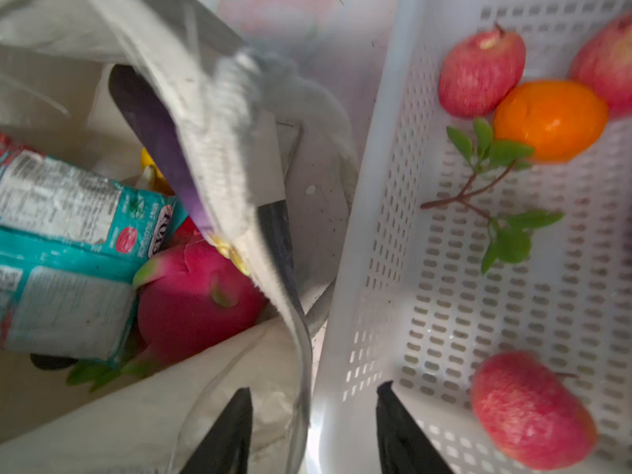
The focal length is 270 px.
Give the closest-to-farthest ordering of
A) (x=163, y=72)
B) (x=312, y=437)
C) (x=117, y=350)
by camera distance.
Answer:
(x=163, y=72), (x=312, y=437), (x=117, y=350)

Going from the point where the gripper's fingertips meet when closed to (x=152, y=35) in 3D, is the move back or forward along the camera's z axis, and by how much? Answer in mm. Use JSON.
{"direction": "back", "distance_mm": 24}

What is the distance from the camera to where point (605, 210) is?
205mm

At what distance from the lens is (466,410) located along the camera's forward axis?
0.658ft

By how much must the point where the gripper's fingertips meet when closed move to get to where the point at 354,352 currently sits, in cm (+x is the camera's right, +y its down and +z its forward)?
(2.6, 0.9, 6.1)

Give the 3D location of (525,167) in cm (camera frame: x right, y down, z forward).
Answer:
(15.9, -4.9, 20.9)

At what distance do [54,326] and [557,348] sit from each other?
346 mm

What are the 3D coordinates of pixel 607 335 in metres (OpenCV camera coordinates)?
(0.205, 0.065, 0.190)

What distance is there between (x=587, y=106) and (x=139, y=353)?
1.100 feet

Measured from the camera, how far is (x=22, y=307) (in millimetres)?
154

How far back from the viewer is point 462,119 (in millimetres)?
229

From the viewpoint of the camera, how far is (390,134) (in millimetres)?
160

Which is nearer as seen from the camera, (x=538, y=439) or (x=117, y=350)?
(x=538, y=439)

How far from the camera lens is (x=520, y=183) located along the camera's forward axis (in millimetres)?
223

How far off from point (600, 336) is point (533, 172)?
0.398 feet

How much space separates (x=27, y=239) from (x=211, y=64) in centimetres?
17.5

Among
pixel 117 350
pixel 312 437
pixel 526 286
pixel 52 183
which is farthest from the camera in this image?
pixel 526 286

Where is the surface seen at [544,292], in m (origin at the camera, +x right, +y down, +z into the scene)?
(0.173, 0.039, 0.204)

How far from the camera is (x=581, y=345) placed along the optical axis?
19.3cm

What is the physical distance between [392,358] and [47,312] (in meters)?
0.246

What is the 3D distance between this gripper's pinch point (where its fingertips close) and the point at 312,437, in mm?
63

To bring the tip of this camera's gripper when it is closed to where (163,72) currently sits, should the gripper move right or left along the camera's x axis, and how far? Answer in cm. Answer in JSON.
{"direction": "left", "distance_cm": 3.7}

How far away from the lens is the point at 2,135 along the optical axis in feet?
0.533

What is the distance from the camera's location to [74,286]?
16.9 centimetres

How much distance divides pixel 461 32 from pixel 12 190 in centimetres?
32.7

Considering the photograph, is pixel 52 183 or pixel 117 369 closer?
pixel 52 183

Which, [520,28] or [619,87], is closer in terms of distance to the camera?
[619,87]
